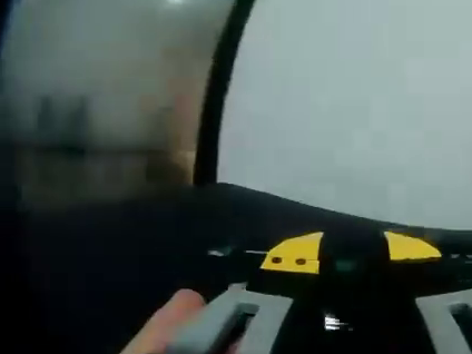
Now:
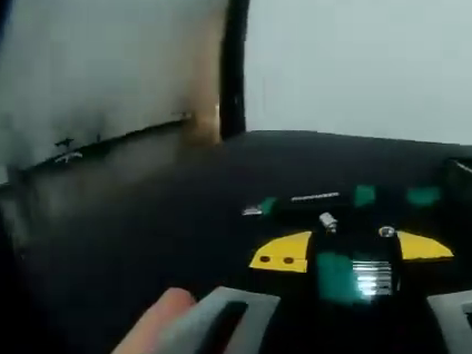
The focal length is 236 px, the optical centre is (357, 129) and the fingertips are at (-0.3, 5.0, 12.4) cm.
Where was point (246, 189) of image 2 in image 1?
[212, 234]
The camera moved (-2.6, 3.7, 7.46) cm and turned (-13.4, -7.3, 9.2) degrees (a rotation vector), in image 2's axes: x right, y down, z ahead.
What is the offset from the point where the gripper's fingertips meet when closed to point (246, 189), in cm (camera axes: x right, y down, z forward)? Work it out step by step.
Match in image 1: (212, 234)
Lens distortion: too large to triangulate
Estimated depth ≈ 26.6 cm
Right of the camera ≈ -13.9 cm
Down from the camera ≈ 7.5 cm
Offset = (right, down, depth) - fingertips = (-13.9, 7.5, 26.6) - (-0.3, 5.0, 12.4) = (-13.6, 2.5, 14.2) cm
Between the fingers? no
